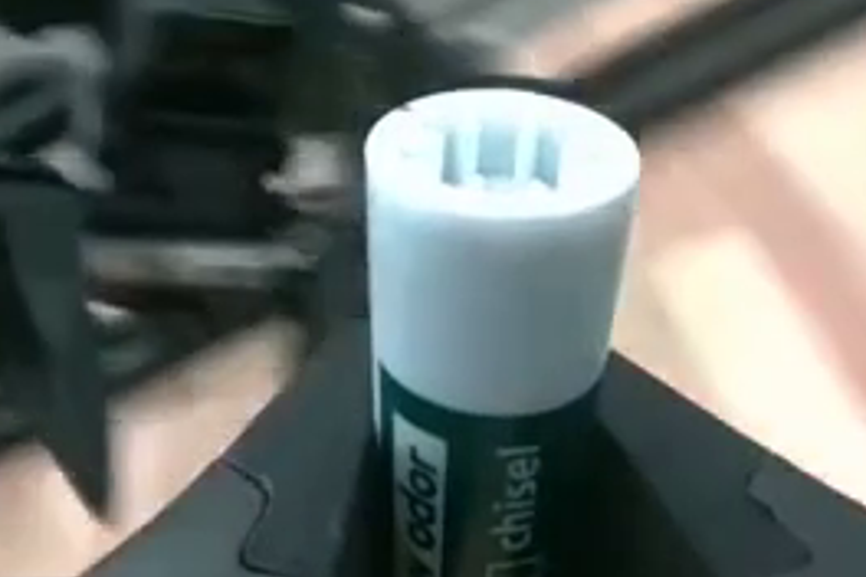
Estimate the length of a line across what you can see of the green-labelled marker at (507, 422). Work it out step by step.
Physical size ≈ 1.6 cm
Edges: (375, 422), (595, 422)
Apparent size = 595 - 375 = 220 px
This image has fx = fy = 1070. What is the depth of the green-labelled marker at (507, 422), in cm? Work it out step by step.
Depth = focal length * physical size / apparent size = 1070 * 1.6 / 220 = 7.8 cm
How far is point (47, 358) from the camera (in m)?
0.24
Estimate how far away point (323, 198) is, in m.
0.30
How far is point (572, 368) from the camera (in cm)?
7.5
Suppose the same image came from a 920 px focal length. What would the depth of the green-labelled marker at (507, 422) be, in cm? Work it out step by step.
Depth = focal length * physical size / apparent size = 920 * 1.6 / 220 = 6.7 cm
